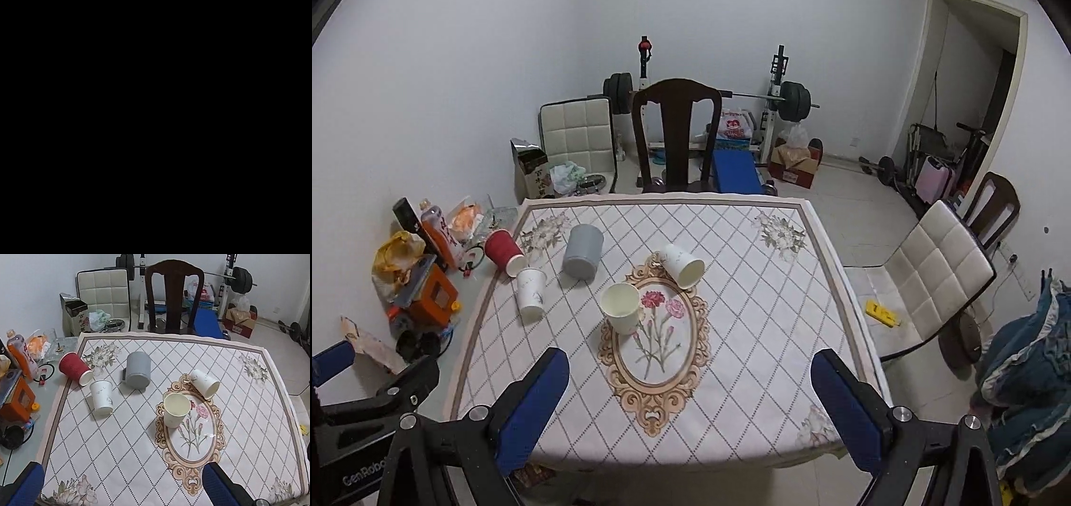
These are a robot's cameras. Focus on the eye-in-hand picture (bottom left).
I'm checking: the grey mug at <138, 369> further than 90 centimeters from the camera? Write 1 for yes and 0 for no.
0
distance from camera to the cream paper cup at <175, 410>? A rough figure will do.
50 centimeters
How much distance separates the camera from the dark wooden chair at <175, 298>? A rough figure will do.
131 centimeters
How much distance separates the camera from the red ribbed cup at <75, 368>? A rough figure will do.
60 centimeters
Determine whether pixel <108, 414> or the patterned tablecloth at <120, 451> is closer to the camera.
the patterned tablecloth at <120, 451>
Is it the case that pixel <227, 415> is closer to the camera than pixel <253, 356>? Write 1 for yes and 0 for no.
1
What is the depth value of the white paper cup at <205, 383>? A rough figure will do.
60 centimeters
